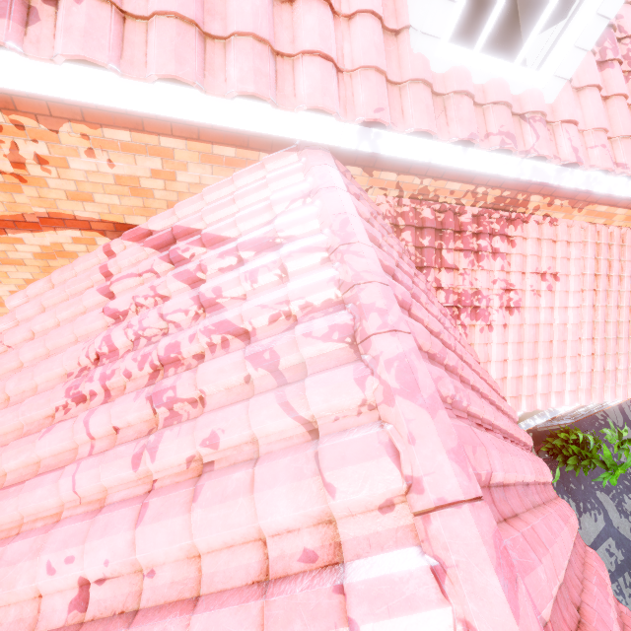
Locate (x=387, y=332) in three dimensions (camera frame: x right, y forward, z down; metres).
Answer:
(0.42, 1.84, 0.10)

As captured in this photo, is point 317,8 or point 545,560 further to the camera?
point 317,8

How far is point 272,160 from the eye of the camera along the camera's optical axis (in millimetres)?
3311

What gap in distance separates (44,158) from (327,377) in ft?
11.7

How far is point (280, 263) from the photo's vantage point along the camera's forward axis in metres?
2.48

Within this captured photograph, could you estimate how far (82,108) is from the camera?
286 cm

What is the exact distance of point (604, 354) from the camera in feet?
19.0

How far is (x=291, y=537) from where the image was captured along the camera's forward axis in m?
1.54

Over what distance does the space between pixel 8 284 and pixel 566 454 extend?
1099 cm

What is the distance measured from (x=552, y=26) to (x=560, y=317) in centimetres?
400

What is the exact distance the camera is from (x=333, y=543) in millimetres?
1481

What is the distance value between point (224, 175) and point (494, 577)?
3.92 meters

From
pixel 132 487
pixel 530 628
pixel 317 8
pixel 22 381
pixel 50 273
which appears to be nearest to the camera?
pixel 530 628

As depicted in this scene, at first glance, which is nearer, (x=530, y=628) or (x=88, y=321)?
(x=530, y=628)

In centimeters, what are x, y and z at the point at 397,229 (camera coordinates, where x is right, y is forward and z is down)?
(114, 436, -119)

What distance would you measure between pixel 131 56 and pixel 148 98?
251 mm

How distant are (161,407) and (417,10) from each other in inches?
159

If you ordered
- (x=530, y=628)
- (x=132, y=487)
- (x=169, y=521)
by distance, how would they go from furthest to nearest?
(x=132, y=487) > (x=169, y=521) > (x=530, y=628)

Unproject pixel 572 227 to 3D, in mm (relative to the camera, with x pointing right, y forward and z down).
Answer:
(4382, 5383, -1506)

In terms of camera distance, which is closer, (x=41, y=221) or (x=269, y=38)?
(x=269, y=38)

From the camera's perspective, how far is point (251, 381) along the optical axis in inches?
82.7

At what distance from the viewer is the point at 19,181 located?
324cm

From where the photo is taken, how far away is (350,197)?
2.76m
